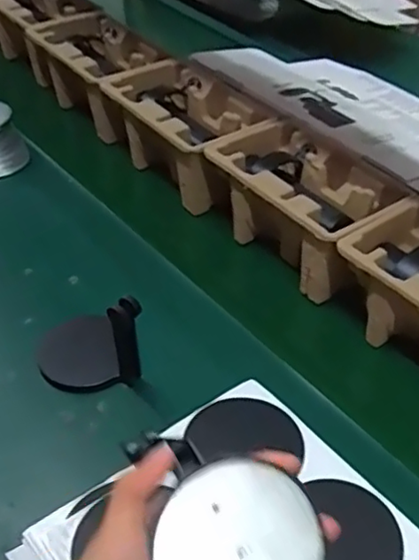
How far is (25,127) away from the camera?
3.604 ft

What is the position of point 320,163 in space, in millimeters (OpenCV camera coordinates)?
(137, -141, 769)

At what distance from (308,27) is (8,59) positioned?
67.3cm

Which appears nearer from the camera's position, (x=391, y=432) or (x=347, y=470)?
(x=347, y=470)

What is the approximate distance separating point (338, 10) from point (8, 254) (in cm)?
87.3

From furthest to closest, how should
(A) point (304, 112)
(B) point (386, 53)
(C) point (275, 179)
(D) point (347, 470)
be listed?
(B) point (386, 53) → (A) point (304, 112) → (C) point (275, 179) → (D) point (347, 470)

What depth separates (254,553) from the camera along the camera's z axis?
318 mm

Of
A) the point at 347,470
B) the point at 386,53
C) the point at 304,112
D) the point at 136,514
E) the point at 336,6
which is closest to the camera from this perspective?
the point at 136,514

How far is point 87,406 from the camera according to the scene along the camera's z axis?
601 mm

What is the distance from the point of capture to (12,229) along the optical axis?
811 millimetres

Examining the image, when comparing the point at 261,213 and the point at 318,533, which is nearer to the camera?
the point at 318,533

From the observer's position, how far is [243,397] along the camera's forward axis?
51.0 cm

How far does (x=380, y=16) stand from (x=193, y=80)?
56.9cm

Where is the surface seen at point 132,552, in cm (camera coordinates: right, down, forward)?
(-3.8, 13.4, 29.2)

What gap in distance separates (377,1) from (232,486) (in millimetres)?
1262

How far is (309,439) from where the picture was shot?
0.477m

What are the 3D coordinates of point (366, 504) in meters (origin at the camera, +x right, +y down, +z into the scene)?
(0.116, 0.166, 0.437)

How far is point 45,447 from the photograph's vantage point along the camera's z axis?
57.7 cm

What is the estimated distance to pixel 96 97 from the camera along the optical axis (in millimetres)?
953

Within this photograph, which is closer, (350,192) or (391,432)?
(391,432)

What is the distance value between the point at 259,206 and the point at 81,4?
57.9 cm

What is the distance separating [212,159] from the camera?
30.11 inches

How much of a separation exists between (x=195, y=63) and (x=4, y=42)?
0.450 meters
